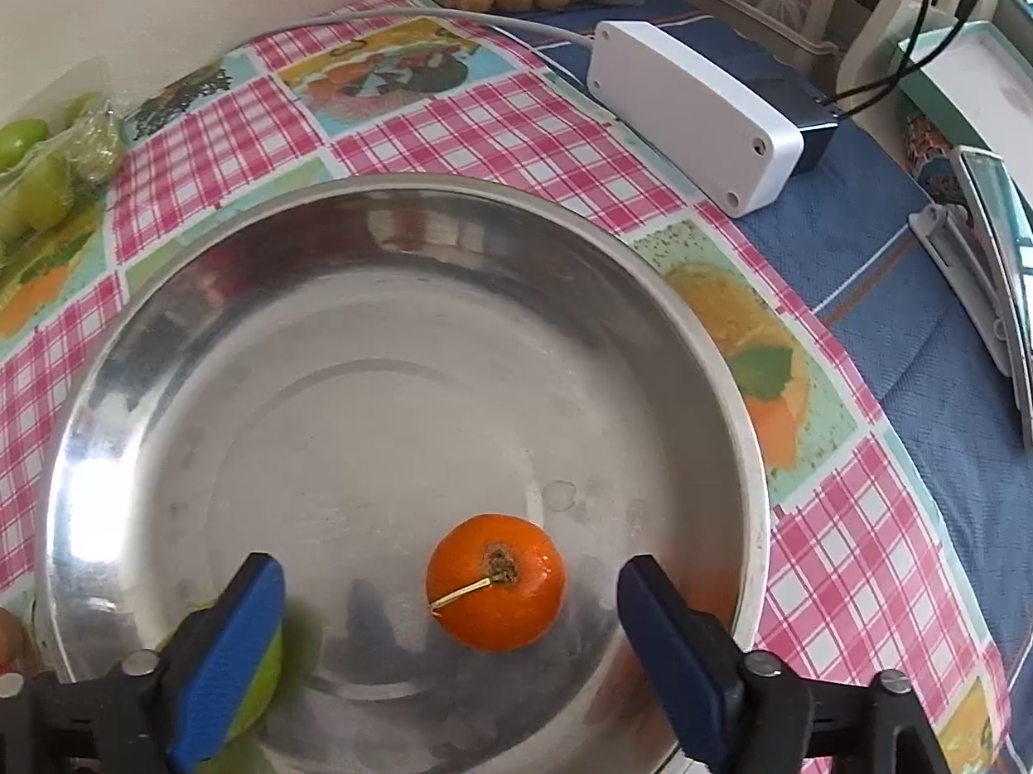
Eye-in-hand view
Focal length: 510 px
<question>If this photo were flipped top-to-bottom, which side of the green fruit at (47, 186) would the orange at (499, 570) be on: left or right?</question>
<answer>right</answer>
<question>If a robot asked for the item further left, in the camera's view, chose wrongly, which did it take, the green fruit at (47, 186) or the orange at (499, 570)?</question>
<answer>the orange</answer>
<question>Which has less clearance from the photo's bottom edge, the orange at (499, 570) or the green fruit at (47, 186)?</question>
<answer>the orange</answer>
